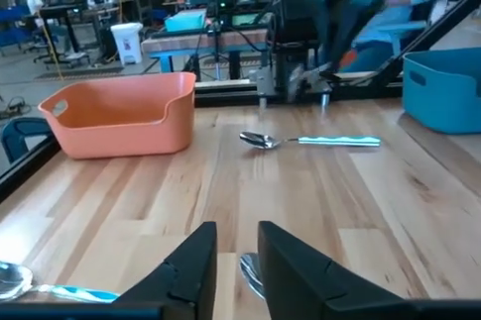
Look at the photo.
Query: Where the teal-and-white handle at pixel [314, 140] currently is, that's where the orange bin at pixel [127, 108] should go; what's the move in the camera's left/right, up/down and forward/back directions? Measure in cm.
Result: 27.4 centimeters right, 6.6 centimeters down, 10.6 centimeters back
Query: I'm curious, is the orange bin at pixel [127, 108] narrower than 40 centimeters?
Result: Yes
